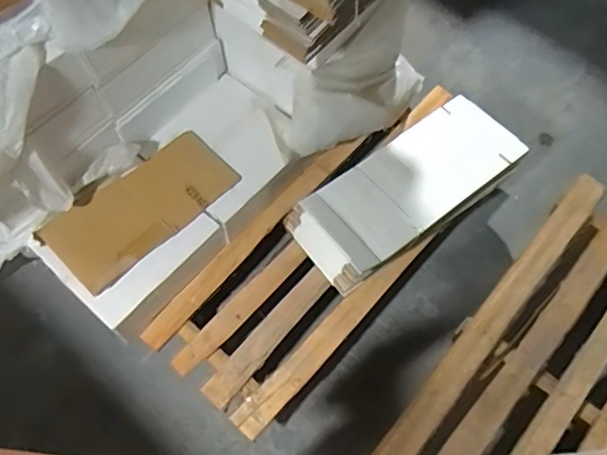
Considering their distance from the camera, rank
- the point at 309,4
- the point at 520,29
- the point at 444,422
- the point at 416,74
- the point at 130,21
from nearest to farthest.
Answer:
the point at 309,4
the point at 130,21
the point at 444,422
the point at 416,74
the point at 520,29

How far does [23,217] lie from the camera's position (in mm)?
1164

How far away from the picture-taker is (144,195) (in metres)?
1.242

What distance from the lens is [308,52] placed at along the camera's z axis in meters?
0.965

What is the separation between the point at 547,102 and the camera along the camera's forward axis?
156.0cm

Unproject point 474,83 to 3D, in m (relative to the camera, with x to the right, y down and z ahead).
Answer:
(0.499, -0.420, 1.582)

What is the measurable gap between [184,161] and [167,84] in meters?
0.179

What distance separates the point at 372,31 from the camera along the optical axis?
1143 mm

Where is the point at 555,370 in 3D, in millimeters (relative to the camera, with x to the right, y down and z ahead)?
(542, 309, 1167)

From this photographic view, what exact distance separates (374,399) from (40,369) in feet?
2.666

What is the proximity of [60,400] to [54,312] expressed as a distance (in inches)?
8.44

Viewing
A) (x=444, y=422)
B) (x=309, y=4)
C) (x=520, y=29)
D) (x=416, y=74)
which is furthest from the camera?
(x=520, y=29)

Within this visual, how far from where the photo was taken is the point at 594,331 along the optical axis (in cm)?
118.9

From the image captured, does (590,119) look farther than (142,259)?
Yes

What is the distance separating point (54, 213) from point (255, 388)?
0.578 m

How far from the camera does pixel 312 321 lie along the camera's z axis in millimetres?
1241

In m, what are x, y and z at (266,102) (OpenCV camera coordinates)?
(-0.096, -0.324, 1.402)

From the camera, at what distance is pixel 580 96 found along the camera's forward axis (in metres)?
1.566

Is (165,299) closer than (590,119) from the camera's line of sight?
Yes

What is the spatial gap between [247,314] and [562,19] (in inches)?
52.19

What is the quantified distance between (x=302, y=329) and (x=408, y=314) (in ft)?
0.923

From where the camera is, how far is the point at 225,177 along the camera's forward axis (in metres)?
1.267

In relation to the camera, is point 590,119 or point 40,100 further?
point 590,119
